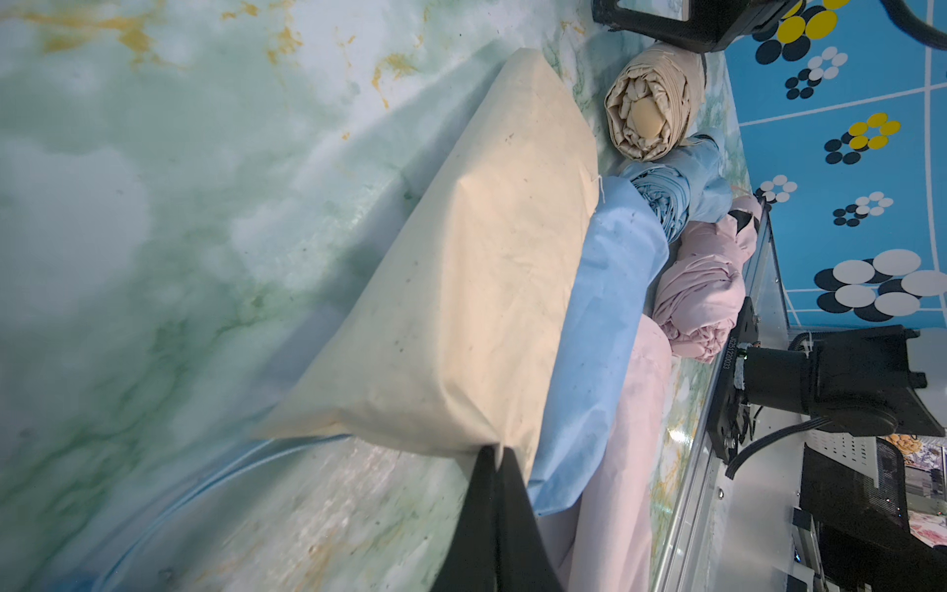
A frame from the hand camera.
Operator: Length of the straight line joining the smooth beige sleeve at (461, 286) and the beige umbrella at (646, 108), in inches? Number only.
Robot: 7.3
